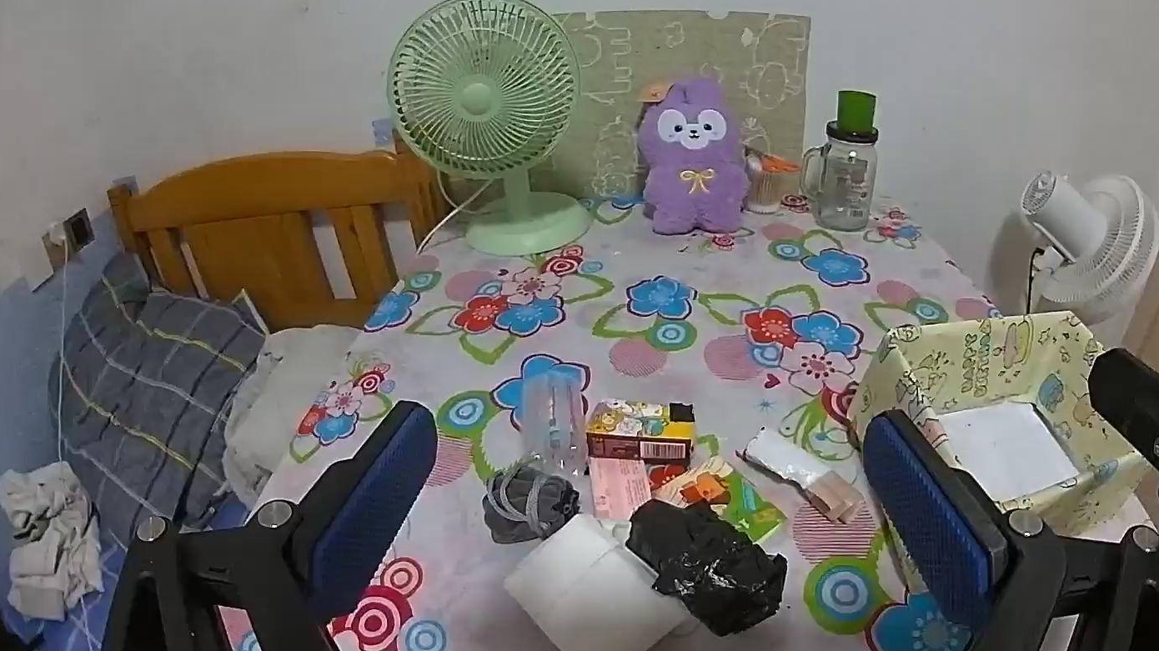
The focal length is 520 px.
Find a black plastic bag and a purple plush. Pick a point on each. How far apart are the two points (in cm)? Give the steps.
Black plastic bag: at (704, 563), depth ≈ 23.2 cm
Purple plush: at (690, 144), depth ≈ 65.7 cm
Offset across the image ≈ 30.8 cm
Depth offset = 65.7 - 23.2 = 42.5 cm
Total distance = √(offset across the image² + depth offset²) = √(30.8² + 42.5²) = 52.5 cm
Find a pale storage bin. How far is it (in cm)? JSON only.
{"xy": [1038, 359], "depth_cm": 33.1}
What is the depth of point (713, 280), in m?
0.574
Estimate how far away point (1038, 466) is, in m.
0.292
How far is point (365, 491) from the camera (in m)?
0.070
